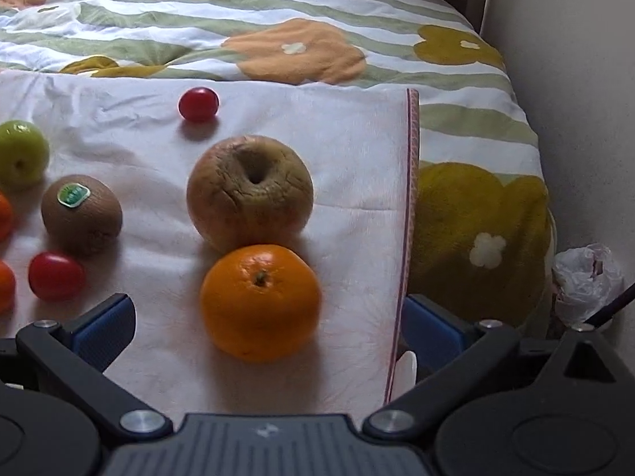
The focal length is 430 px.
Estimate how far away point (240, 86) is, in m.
0.40
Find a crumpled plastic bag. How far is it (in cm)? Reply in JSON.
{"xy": [589, 277], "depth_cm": 54.4}
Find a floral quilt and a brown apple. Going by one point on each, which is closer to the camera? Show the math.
Floral quilt: at (175, 17), depth ~ 91.1 cm
Brown apple: at (249, 190), depth ~ 22.1 cm
Compare the depths: 22.1 < 91.1
Closer: brown apple
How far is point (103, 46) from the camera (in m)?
0.84
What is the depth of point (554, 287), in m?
0.57
